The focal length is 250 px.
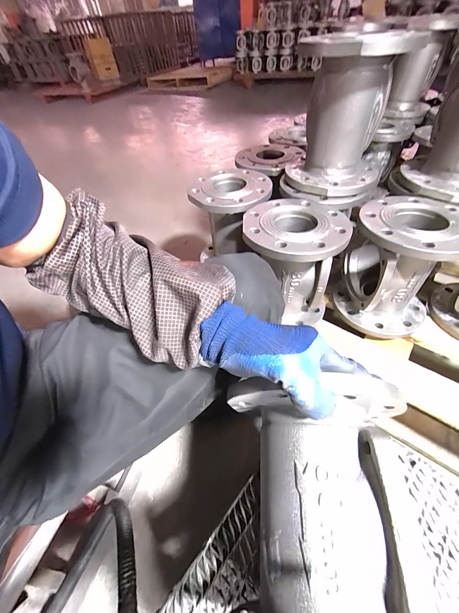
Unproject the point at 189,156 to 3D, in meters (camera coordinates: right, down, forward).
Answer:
(-0.291, -1.086, 1.793)

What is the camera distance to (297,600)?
0.186 metres

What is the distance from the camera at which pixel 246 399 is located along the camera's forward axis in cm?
27.1

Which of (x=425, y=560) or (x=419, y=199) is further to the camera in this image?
(x=419, y=199)

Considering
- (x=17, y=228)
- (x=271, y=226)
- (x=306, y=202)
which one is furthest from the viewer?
(x=306, y=202)

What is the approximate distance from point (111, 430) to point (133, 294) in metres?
0.177

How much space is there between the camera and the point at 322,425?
0.238 m

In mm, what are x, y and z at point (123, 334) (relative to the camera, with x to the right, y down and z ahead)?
(-122, 32, 284)

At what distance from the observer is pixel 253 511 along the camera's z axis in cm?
33.8

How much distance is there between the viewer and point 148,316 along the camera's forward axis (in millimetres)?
245

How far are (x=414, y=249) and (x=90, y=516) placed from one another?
0.774m

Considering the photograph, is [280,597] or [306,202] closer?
[280,597]

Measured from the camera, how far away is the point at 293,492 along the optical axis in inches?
8.61

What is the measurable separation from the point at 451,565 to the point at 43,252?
56.9 cm

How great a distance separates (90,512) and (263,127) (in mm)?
2476

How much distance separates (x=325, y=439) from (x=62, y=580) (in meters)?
0.542

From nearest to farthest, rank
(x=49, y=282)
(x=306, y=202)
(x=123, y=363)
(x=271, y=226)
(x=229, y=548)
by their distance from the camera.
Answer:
(x=49, y=282), (x=123, y=363), (x=229, y=548), (x=271, y=226), (x=306, y=202)

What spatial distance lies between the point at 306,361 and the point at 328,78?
0.478 m

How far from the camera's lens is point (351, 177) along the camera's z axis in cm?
50.9

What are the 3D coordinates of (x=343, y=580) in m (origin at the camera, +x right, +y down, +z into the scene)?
(0.083, 0.200, 0.181)

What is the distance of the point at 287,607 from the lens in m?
0.188

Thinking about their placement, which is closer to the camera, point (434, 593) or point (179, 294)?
point (179, 294)

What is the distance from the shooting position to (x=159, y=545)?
0.476 meters
